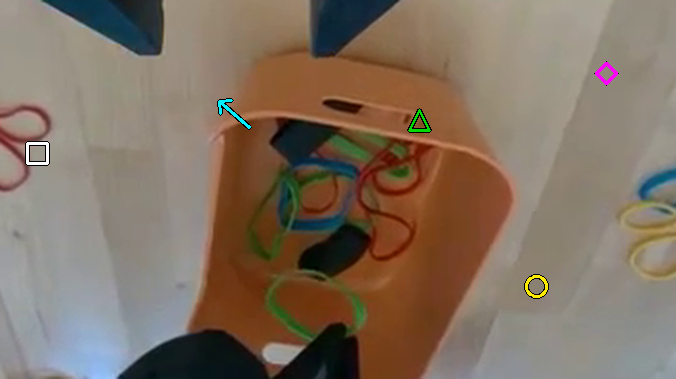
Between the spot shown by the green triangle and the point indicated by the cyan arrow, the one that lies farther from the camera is the point indicated by the cyan arrow.
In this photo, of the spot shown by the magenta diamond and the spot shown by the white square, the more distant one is the spot shown by the white square.
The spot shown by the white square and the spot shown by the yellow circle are 34.4 centimeters apart.
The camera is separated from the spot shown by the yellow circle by 44.2 centimeters.
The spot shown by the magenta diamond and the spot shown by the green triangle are 11.9 centimeters apart.
